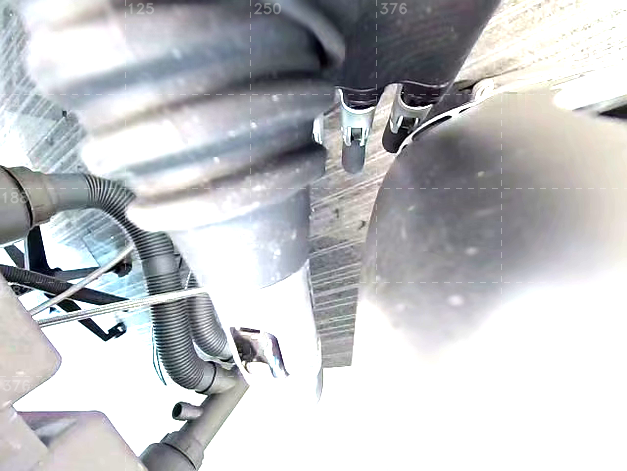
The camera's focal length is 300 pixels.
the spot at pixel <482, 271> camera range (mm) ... 73
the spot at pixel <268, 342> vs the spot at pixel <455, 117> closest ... spot at pixel <268, 342>
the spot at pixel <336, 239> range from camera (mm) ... 697
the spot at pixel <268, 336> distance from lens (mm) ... 59
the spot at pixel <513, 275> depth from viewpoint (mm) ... 70
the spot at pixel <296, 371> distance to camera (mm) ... 65
